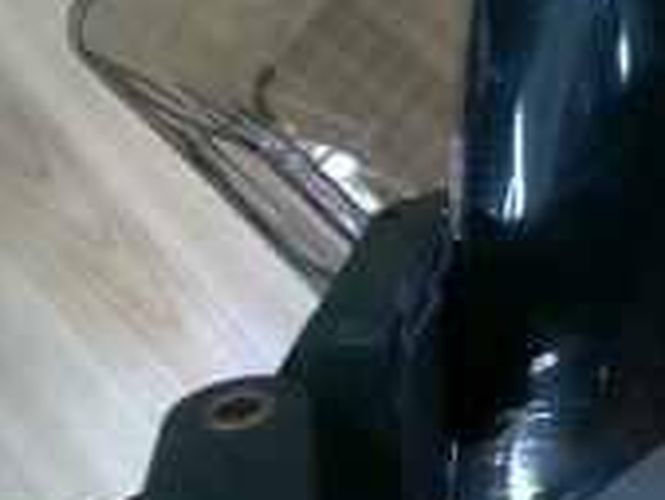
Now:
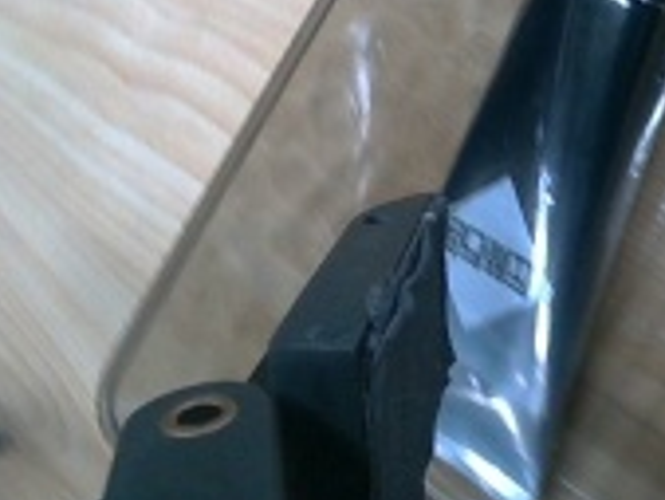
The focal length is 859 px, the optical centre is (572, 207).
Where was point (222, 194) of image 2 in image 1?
out of view
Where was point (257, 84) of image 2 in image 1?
out of view
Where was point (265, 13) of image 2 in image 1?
out of view
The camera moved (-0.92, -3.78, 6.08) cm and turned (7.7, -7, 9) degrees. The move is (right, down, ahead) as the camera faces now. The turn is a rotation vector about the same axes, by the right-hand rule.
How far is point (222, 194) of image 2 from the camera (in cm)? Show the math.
Same point in image 1: out of view, so can't triangulate
Depth by eye ≈ 17.1 cm
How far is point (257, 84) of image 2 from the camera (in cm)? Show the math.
Same point in image 1: out of view, so can't triangulate
Depth by eye ≈ 27.6 cm
